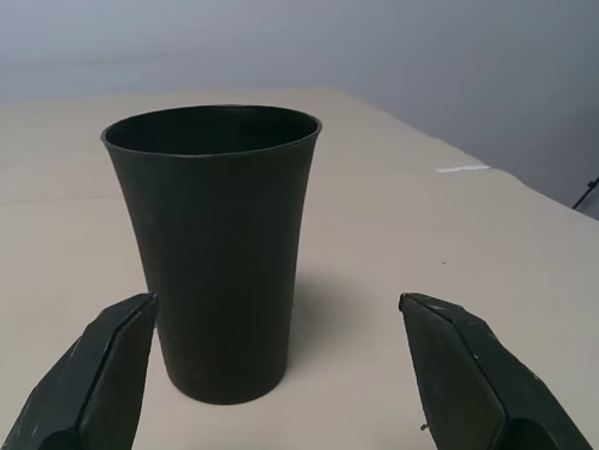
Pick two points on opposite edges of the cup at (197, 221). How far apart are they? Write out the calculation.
Actual size ≈ 13.2 cm
Opposite edges: (174, 385), (215, 105)
Apparent size = √((215 − 174)² + (385 − 105)²) = 283 px
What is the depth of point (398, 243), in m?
0.347
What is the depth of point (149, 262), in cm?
18.7
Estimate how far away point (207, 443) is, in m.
0.194
